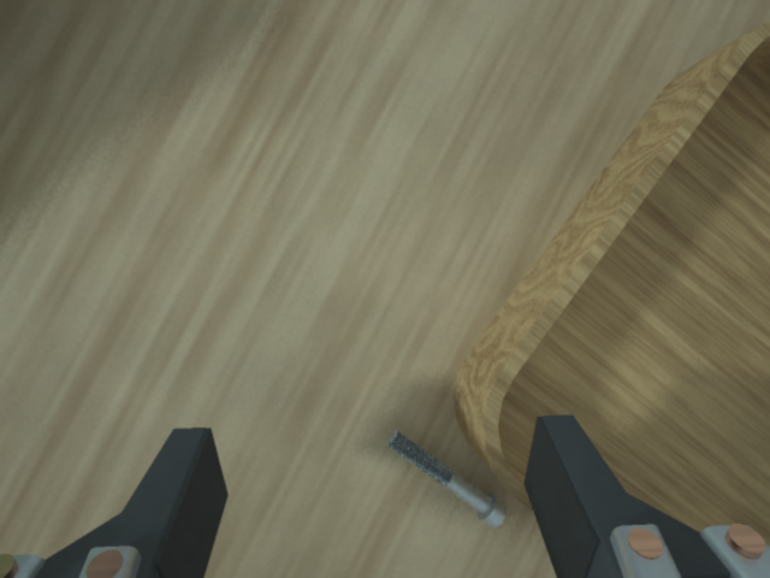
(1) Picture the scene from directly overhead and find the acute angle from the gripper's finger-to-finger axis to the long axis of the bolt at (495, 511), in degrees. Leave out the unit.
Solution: 39
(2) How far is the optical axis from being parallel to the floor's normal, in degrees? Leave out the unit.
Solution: 6
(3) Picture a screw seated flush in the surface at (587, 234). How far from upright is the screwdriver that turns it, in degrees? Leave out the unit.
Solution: 90
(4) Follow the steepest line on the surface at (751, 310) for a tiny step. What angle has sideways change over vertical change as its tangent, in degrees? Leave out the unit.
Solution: 90
